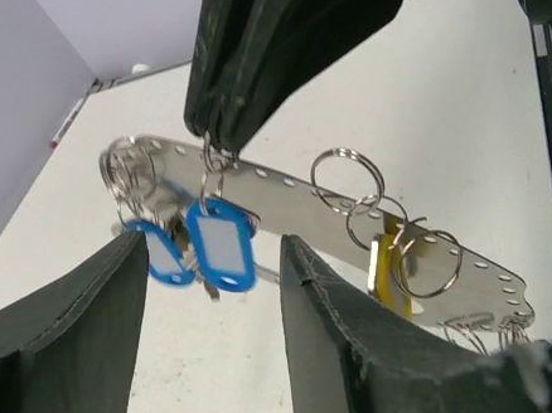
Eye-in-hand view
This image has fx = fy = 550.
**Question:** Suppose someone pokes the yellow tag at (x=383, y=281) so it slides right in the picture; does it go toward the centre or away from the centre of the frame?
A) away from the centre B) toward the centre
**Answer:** A

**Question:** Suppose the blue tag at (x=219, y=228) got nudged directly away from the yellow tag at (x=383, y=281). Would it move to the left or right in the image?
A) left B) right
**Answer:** A

